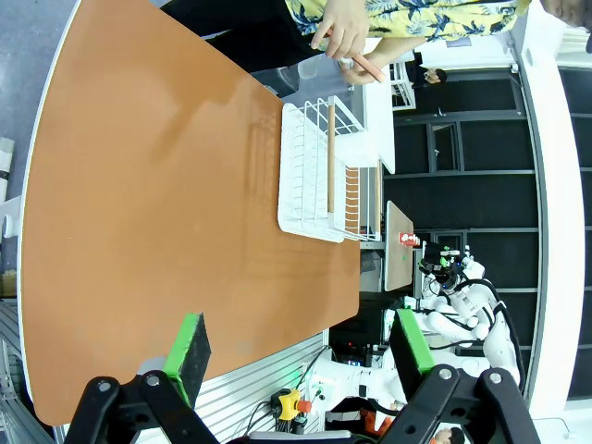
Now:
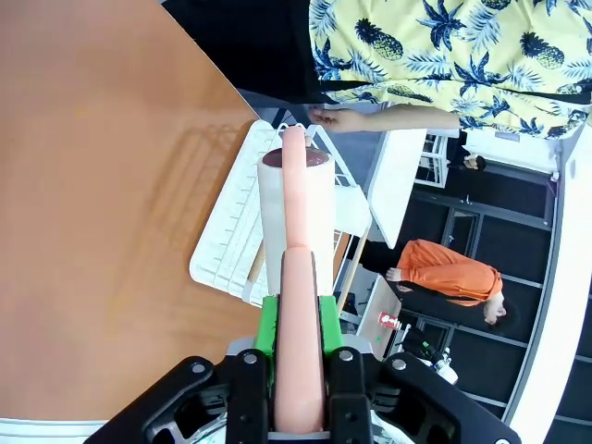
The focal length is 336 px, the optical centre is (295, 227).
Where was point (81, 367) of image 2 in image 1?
[236, 319]
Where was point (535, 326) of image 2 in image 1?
[539, 209]
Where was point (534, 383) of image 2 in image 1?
[555, 261]
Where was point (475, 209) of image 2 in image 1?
[450, 119]
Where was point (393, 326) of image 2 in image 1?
[413, 242]
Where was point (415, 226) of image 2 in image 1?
[401, 150]
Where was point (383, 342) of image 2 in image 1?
[408, 261]
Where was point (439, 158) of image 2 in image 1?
[403, 83]
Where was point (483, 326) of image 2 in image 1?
[491, 222]
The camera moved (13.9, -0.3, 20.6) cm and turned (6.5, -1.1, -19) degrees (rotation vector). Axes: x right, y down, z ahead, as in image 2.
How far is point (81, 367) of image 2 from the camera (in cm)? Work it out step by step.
In image 1: (236, 319)
Lens distortion: too large to triangulate
Depth ≈ 37.4 cm
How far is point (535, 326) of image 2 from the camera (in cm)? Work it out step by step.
In image 1: (539, 209)
Lens distortion: too large to triangulate
Depth ≈ 370.6 cm
